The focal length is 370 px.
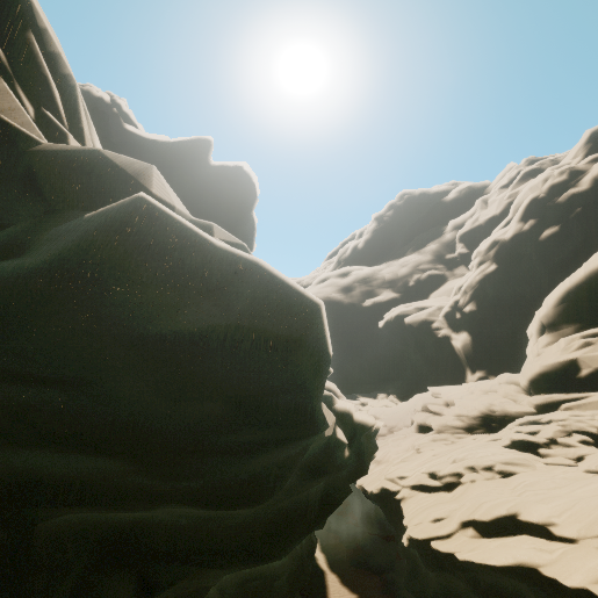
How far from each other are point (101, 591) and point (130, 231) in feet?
15.6

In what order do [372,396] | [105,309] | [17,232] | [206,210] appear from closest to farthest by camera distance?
[105,309]
[17,232]
[206,210]
[372,396]

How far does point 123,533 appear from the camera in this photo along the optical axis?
181 inches

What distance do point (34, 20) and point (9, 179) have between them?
194 centimetres

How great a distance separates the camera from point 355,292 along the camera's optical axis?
235 ft

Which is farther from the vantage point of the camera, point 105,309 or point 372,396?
point 372,396

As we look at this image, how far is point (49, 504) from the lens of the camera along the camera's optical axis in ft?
10.4

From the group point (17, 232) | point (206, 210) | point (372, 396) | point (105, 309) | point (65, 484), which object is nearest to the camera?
point (105, 309)

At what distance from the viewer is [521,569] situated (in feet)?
25.7

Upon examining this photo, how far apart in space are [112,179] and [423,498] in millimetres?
16716

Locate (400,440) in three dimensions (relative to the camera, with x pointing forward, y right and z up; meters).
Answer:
(24.02, 6.45, -9.13)

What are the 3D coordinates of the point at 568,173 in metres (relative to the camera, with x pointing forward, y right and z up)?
(40.73, 28.59, 13.32)

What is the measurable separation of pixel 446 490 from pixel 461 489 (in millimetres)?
1097

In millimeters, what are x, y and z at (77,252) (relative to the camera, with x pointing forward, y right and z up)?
(2061, -1256, 261)

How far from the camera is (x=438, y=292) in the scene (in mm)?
60099

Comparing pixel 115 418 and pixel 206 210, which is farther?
pixel 206 210

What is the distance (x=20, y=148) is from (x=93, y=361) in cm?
260

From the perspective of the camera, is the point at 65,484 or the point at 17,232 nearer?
the point at 17,232

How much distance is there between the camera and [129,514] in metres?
4.49

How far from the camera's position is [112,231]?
2082 mm

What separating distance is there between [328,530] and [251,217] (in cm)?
3442

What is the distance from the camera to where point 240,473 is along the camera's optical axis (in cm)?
337

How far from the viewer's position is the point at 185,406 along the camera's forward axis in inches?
101
